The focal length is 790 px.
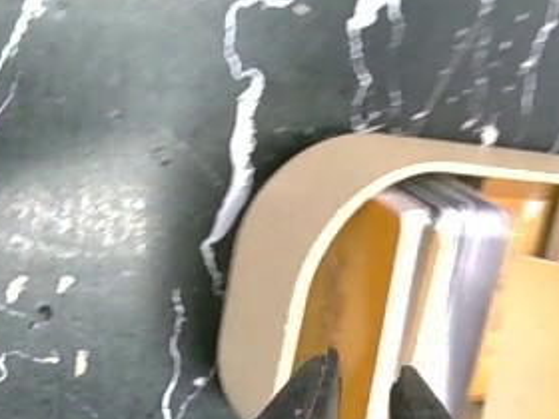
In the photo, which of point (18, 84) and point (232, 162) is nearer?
point (18, 84)

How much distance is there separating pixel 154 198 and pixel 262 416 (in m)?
0.11

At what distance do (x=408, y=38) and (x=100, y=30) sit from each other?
90 mm

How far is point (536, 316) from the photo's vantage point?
179 millimetres

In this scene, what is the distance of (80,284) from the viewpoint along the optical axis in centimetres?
20.8

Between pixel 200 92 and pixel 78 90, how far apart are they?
3.1 centimetres

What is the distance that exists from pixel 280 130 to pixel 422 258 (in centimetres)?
6.2

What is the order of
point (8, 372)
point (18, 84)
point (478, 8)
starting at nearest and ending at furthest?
1. point (18, 84)
2. point (8, 372)
3. point (478, 8)

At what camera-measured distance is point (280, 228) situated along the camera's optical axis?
0.653ft

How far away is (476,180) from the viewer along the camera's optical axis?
24.2cm

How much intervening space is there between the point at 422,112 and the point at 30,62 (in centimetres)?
11.5

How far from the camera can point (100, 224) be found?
8.08 inches

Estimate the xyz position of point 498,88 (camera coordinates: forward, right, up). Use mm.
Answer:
(256, 72, 40)

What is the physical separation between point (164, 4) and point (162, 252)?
0.210 ft

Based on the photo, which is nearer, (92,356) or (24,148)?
(24,148)

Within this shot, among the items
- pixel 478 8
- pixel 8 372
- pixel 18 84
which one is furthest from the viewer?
pixel 478 8

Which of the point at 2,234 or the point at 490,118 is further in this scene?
the point at 490,118

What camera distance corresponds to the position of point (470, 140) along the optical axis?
257 mm

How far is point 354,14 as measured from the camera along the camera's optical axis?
0.22 meters

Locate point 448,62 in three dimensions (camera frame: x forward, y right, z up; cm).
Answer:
(24.3, 5.2, 4.5)

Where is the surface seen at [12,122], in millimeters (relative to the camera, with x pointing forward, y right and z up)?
(188, -60, 19)

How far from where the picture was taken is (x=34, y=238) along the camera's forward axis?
0.20 m

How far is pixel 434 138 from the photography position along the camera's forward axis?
0.818ft
